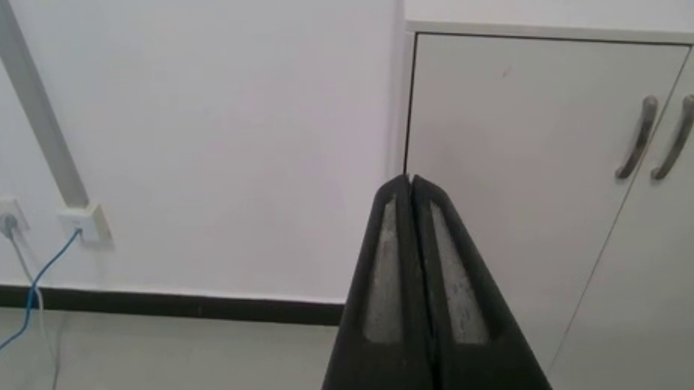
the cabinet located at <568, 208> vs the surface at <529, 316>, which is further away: The surface at <529, 316>
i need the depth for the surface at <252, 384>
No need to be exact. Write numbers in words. Nine hundred thirty-four millimetres
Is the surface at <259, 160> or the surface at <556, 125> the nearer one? The surface at <556, 125>
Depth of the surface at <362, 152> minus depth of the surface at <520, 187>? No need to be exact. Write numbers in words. Two hundred ninety-nine millimetres
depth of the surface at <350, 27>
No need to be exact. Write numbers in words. Six hundred seventy-two millimetres
